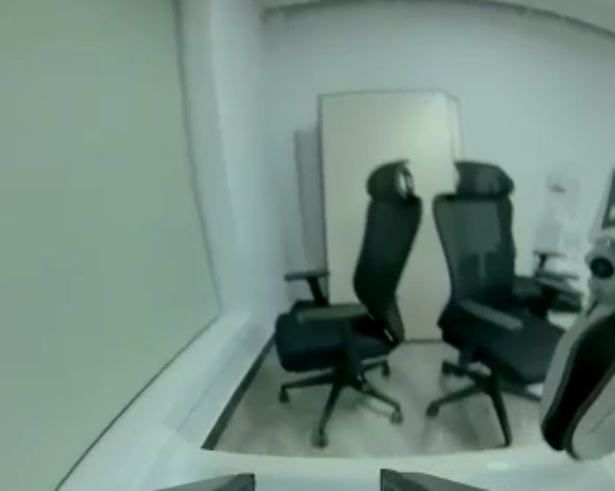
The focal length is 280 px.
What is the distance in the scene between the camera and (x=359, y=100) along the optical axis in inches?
80.12

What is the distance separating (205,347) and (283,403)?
528mm

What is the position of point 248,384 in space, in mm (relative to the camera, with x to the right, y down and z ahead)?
(-369, 822, 1516)

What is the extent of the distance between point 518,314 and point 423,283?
0.77m

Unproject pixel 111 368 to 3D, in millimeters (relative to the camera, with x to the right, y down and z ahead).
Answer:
(-763, 419, 876)

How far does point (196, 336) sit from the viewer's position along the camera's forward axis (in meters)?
1.46

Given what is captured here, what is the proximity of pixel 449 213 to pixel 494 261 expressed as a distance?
1.187 ft

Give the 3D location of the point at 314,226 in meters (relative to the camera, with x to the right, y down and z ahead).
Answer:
(0.065, -0.173, 2.536)

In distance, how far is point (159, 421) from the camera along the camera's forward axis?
0.80 metres

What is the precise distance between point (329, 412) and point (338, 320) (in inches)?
23.17

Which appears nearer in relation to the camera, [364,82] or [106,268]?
[106,268]

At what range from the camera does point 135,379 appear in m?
0.97

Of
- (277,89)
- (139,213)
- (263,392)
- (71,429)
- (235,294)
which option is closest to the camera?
(71,429)

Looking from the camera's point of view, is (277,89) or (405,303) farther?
(277,89)

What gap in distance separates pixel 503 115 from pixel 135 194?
257.4 cm

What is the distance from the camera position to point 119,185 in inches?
42.95

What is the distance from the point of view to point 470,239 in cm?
117.8

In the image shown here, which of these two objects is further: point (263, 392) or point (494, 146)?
point (494, 146)

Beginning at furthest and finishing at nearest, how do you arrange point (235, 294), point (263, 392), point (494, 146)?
point (494, 146), point (235, 294), point (263, 392)

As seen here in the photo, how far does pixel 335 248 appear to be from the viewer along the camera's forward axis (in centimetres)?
205.9

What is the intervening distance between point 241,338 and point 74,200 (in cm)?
107.8

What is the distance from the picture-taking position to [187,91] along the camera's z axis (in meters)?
1.58

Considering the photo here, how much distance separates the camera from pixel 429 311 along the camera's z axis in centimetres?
188.4
